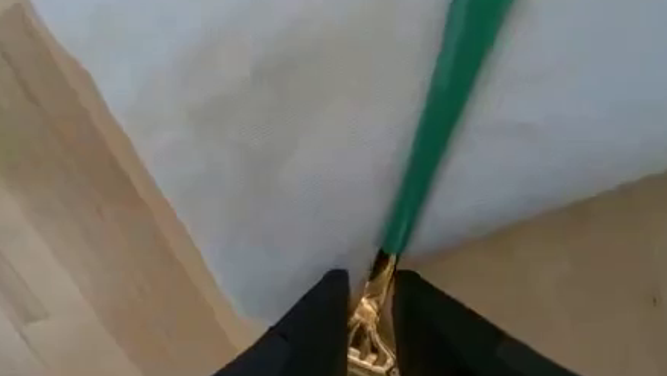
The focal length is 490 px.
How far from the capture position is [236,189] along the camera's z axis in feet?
0.375

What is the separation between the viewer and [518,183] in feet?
0.326

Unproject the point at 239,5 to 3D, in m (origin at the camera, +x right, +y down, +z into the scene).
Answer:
(-0.019, -0.036, 0.098)

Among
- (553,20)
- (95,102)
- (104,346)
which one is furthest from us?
(104,346)

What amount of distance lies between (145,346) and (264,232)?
3.08 inches

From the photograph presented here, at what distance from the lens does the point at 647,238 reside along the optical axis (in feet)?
0.345

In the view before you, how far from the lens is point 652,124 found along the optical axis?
0.089 meters

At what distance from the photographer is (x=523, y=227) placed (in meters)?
0.110

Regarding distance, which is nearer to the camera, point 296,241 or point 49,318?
point 296,241

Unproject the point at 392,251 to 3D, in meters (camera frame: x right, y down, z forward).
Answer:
(0.013, 0.015, 0.113)

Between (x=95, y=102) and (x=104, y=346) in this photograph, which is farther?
(x=104, y=346)

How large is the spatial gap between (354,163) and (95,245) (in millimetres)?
93

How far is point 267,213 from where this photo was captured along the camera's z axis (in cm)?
11.4

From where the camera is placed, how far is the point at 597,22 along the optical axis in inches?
3.30

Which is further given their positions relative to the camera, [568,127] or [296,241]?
[296,241]

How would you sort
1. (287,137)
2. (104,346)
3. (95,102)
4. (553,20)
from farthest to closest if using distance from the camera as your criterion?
(104,346) > (95,102) > (287,137) > (553,20)

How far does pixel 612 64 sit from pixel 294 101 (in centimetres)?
5.9

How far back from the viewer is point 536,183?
0.324 ft

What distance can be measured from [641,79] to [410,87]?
0.040 meters

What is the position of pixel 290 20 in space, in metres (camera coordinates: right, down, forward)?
(-0.008, -0.032, 0.096)

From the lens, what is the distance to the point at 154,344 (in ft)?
0.530

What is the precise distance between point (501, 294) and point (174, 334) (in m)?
0.102

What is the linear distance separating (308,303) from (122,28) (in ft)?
0.240
